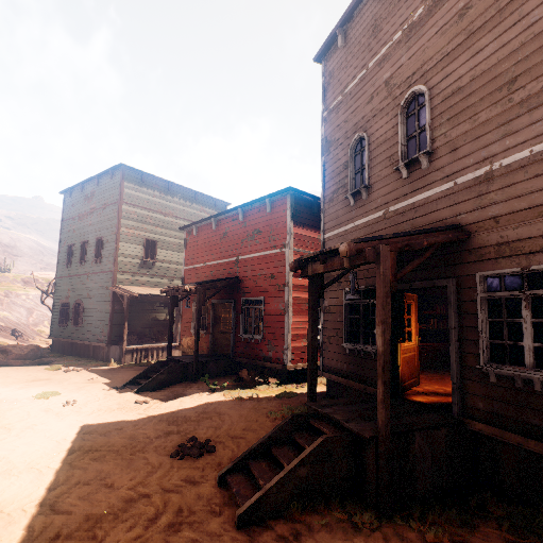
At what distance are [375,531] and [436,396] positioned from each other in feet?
11.6

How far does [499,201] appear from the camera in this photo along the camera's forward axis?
4995mm

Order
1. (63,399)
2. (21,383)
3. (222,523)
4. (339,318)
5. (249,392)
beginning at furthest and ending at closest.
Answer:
1. (21,383)
2. (63,399)
3. (249,392)
4. (339,318)
5. (222,523)

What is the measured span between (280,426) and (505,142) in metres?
5.82

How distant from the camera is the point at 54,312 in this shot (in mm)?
24246

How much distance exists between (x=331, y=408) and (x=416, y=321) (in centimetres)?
352

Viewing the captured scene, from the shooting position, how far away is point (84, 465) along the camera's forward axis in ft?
20.3

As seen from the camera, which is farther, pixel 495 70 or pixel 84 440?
pixel 84 440

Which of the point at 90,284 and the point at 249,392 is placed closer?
the point at 249,392

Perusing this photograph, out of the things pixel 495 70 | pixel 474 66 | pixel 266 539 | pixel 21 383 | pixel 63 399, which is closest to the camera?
pixel 266 539

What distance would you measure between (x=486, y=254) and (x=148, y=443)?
734 centimetres

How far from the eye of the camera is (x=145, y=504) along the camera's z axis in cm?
492

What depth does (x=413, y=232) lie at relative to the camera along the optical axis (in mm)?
5271

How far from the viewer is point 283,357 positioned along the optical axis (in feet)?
38.0

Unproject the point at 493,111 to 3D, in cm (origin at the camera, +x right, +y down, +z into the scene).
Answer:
(359, -258, 521)

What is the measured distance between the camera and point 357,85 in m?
9.10

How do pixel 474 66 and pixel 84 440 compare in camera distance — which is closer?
pixel 474 66

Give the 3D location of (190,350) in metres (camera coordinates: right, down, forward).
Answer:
(-3.71, 3.70, 16.34)

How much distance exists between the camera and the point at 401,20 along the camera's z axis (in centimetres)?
753

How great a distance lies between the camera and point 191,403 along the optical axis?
9564mm

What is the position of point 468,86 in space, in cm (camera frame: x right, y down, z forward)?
(346, -324, 571)

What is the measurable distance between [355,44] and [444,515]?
1079 cm

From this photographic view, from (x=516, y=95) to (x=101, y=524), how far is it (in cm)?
827
